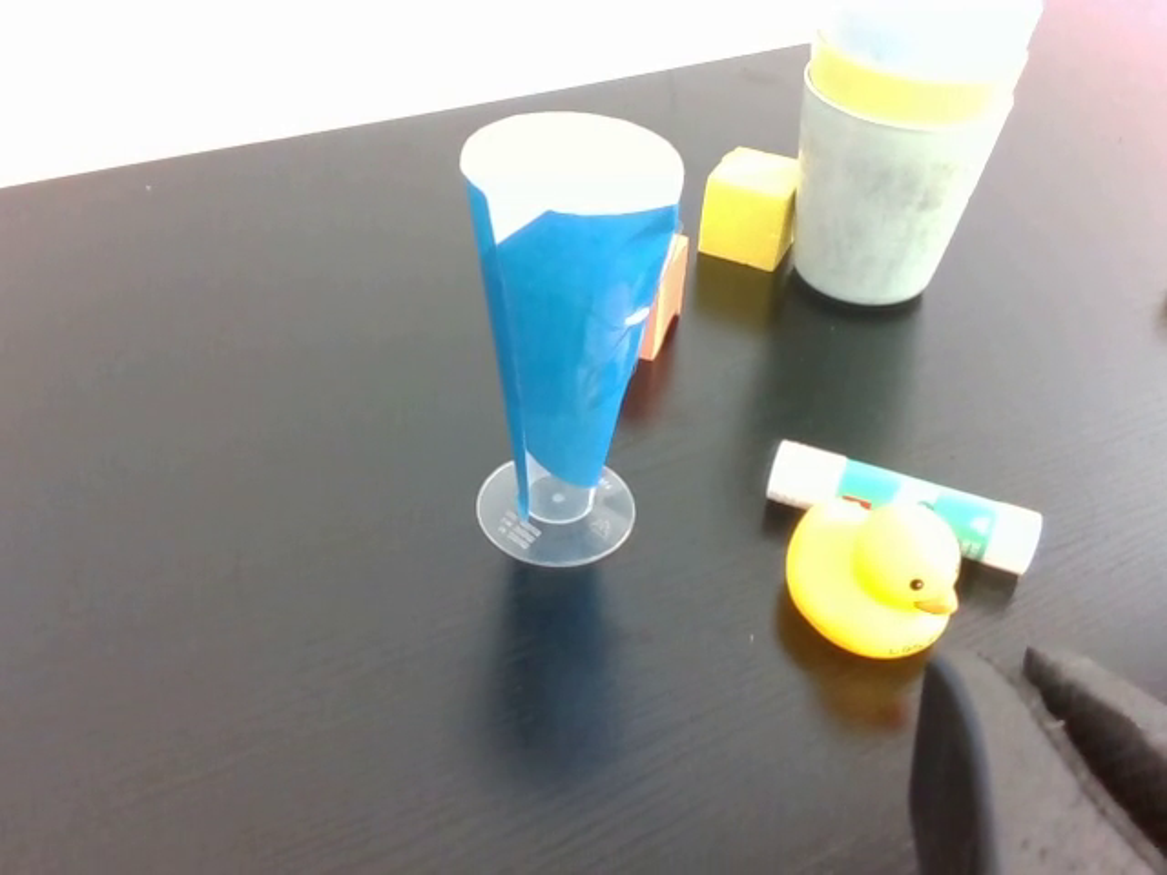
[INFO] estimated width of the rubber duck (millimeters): 49
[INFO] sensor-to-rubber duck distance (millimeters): 319
